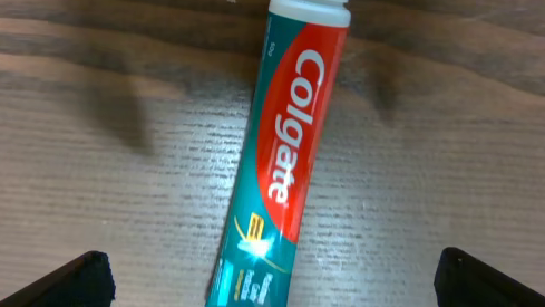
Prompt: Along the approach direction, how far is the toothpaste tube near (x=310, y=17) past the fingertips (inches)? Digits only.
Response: 0.8

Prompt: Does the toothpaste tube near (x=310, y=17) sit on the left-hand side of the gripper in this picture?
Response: nope

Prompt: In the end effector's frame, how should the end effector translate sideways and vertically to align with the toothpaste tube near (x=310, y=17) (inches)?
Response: 0.5 to the right, 2.4 up

